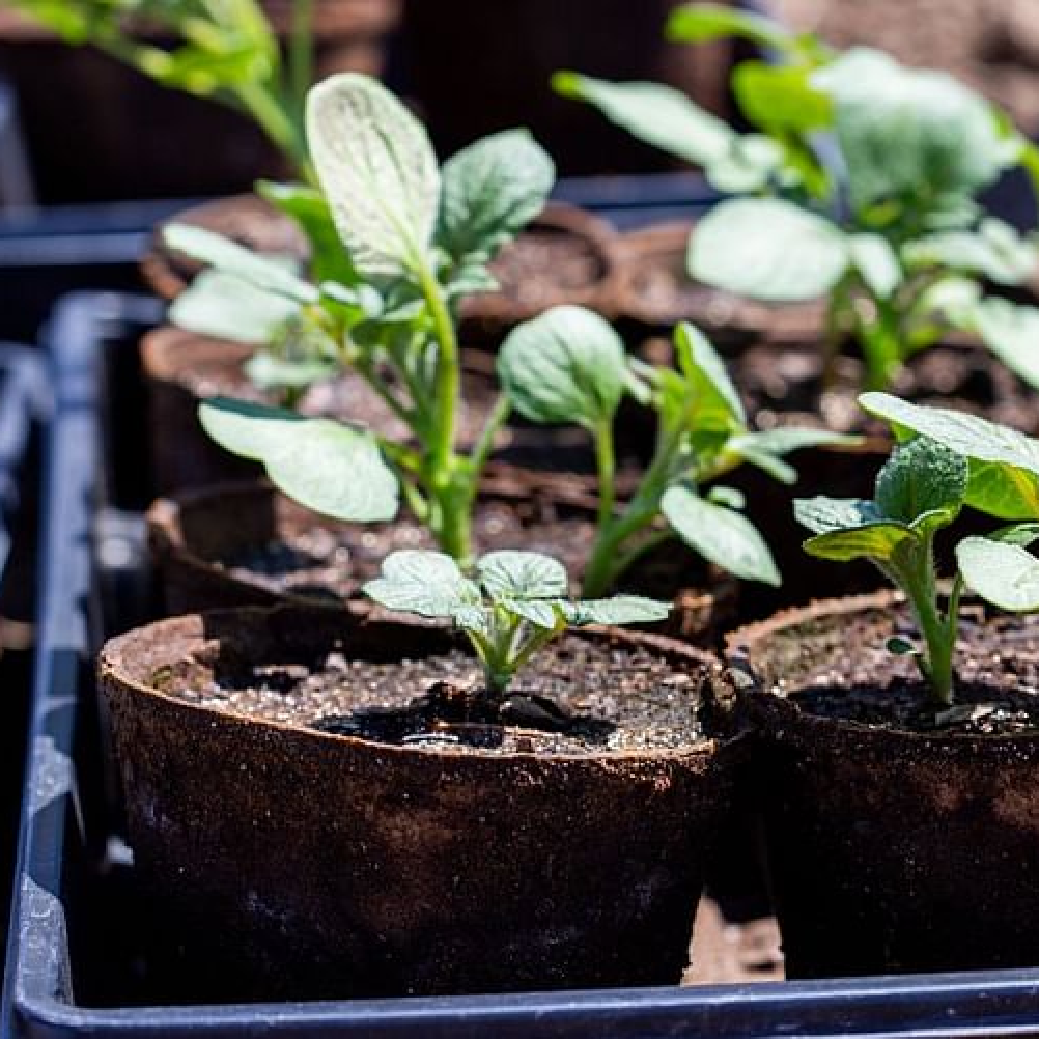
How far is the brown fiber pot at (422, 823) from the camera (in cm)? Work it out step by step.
Edge pixels: (106, 743), (745, 743)
Actual size ≈ 11.6 cm
Size in the image = 745 - 106 = 639 px
Focal length ≈ 4540 px
Depth = focal length * actual size / size in the image = 4540 * 11.6 / 639 = 82.4 cm
